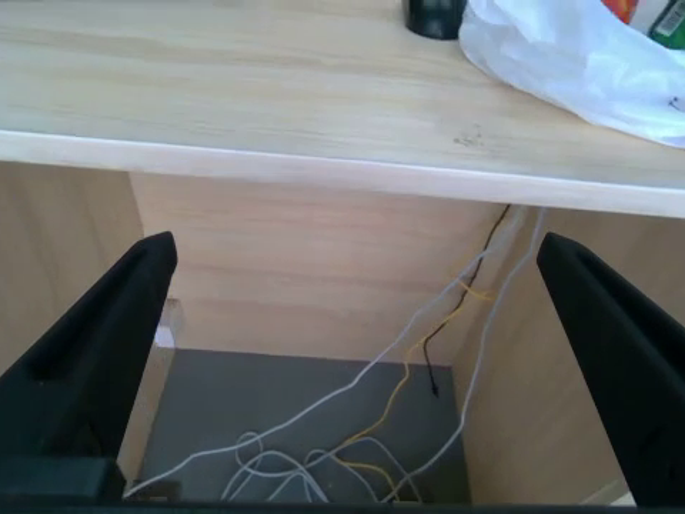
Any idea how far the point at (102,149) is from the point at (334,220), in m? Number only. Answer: 0.665
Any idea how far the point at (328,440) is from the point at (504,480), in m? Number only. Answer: 0.381
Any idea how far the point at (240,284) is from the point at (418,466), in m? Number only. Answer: 0.570
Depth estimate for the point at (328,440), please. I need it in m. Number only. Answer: 1.068
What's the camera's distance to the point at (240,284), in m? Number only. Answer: 1.016
